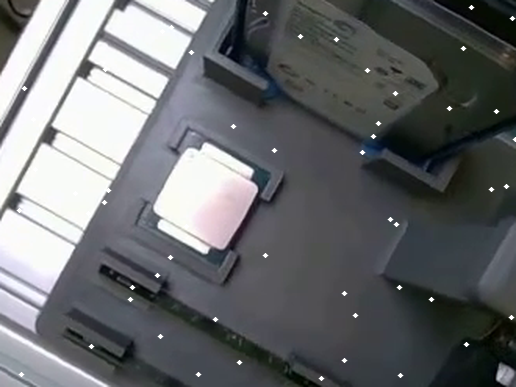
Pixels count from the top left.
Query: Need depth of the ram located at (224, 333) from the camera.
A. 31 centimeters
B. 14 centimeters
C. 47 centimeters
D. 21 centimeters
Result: A.
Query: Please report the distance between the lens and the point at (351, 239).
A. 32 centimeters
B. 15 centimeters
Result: A.
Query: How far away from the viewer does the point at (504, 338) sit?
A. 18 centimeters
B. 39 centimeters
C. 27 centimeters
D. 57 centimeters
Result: C.
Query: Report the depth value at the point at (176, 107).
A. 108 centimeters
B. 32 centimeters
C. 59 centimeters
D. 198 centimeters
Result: B.
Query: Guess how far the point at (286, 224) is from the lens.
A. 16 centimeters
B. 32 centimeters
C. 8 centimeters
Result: B.
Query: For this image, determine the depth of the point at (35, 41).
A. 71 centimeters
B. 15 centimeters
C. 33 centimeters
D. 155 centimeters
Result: C.
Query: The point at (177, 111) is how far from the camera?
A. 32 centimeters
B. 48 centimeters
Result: A.
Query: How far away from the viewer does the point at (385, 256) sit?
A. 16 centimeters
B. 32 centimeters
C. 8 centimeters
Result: B.
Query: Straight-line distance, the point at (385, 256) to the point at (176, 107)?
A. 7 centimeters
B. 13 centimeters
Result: B.
